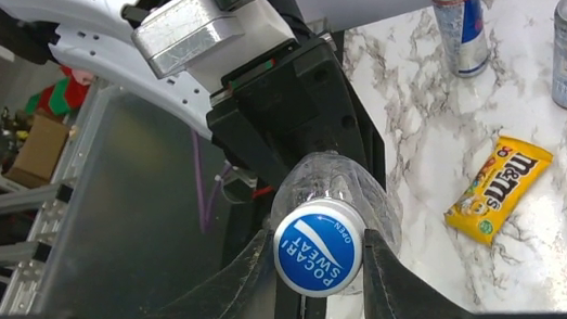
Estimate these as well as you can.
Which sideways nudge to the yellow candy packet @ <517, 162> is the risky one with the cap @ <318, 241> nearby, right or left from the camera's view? left
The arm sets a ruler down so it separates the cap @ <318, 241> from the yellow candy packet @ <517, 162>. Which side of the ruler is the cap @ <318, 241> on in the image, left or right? left
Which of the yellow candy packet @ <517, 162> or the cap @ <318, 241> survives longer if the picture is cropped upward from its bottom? the yellow candy packet
